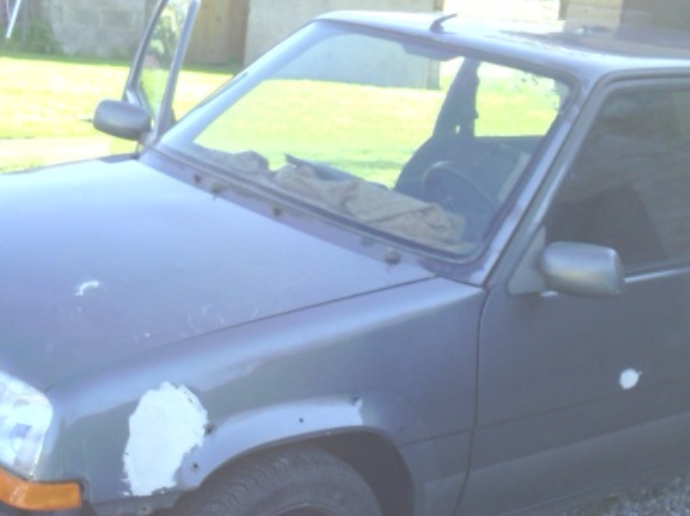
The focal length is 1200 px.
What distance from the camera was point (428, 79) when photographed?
4.04 meters

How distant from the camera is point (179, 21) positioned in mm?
4576

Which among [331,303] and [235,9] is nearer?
[331,303]

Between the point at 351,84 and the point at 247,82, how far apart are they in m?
0.41

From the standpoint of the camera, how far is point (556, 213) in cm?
354

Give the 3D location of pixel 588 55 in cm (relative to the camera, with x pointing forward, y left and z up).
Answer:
(392, -79, 66)

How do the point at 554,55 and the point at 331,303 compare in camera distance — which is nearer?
the point at 331,303

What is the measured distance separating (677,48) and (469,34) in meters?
0.81

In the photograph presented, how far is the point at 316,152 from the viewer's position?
4.06 meters

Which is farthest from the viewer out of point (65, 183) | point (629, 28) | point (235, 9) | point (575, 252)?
point (235, 9)

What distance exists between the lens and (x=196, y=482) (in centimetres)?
283

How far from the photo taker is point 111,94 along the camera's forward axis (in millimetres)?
13665

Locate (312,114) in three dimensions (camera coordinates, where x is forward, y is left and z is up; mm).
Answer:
(4301, 115, 508)

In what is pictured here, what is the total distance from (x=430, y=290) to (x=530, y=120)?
79cm

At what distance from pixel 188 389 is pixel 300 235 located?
86 cm

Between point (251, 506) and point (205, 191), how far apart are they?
4.32 ft

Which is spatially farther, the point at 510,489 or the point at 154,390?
the point at 510,489

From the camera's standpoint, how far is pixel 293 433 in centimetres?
297

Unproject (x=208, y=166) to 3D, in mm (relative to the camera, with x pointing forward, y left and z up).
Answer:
(4146, 467, 315)

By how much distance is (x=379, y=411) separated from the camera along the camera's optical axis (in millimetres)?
3141

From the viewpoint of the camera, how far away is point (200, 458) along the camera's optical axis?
283 centimetres

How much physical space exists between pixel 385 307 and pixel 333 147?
1.02m

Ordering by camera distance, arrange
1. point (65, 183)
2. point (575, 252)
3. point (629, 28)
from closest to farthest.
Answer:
point (575, 252), point (65, 183), point (629, 28)
